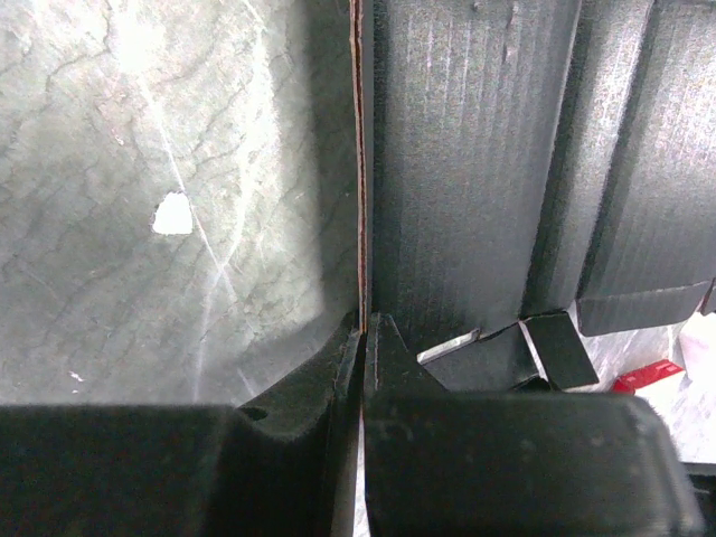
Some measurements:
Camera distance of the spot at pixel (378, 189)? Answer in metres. Approximately 0.133 metres.
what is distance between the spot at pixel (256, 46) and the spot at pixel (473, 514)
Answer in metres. Approximately 0.100 metres.
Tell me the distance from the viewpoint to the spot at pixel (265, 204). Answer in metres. Approximately 0.120 metres.
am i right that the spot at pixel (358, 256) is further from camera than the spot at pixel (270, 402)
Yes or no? Yes.
